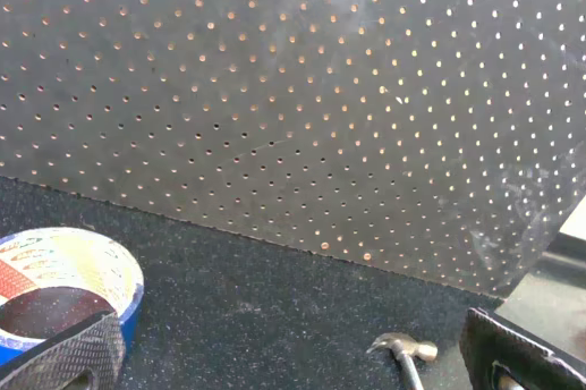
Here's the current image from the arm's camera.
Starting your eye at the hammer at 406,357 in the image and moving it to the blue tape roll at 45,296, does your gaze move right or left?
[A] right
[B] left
B
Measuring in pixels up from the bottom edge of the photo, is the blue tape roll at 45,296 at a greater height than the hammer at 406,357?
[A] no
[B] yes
B
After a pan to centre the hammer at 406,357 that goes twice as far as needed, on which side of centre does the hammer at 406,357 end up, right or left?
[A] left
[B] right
A
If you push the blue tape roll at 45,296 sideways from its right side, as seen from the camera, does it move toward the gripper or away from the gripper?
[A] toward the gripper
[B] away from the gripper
B
